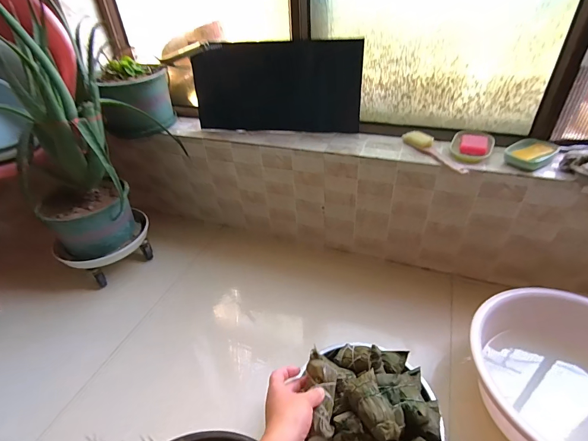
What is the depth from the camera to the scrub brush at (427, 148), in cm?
85.6
